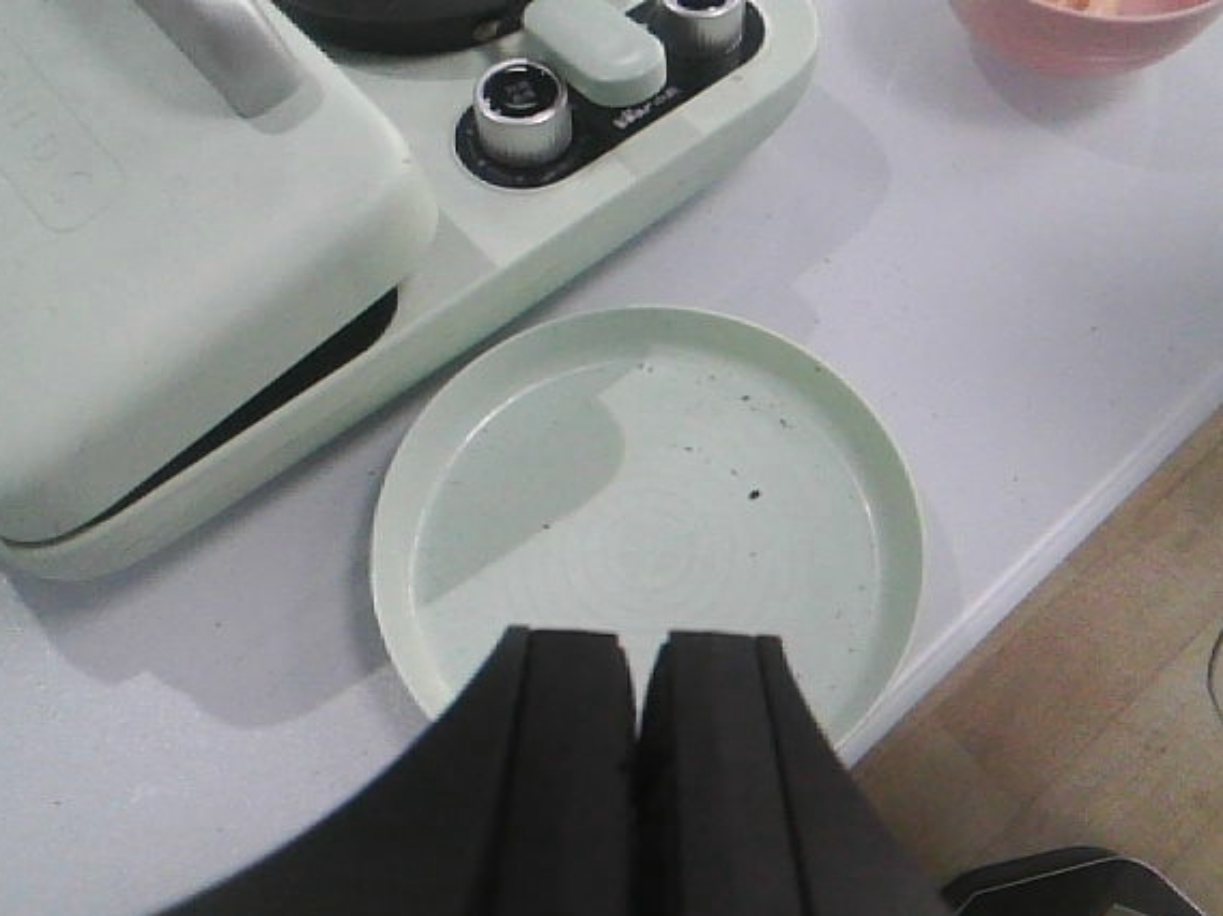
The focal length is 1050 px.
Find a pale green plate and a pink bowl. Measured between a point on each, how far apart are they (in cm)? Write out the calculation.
Pale green plate: at (639, 474), depth ≈ 38.2 cm
Pink bowl: at (1045, 37), depth ≈ 42.9 cm
Gap across the image ≈ 24.0 cm
Depth gap = 42.9 - 38.2 = 4.7 cm
Total distance = √(gap across the image² + depth gap²) = √(24.0² + 4.7²) = 24.5 cm
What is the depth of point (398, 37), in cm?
39.3
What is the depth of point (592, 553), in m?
0.368
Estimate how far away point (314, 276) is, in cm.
30.2
